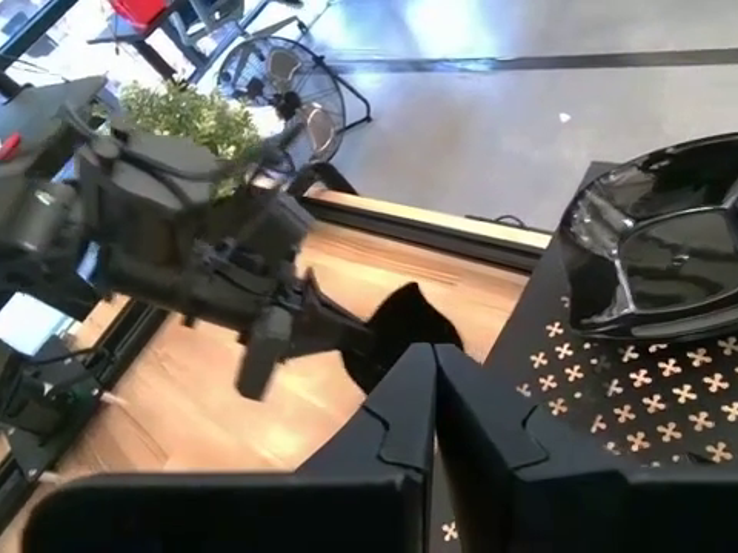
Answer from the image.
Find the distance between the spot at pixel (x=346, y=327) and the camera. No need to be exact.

approximately 16 in

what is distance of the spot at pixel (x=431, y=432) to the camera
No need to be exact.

approximately 3 in

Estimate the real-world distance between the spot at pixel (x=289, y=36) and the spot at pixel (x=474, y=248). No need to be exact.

approximately 127 in

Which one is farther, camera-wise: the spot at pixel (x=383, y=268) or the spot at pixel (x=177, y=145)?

the spot at pixel (x=383, y=268)

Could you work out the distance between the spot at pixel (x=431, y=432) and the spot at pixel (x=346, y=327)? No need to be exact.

approximately 13 in

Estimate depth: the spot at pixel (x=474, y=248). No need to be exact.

approximately 18 in

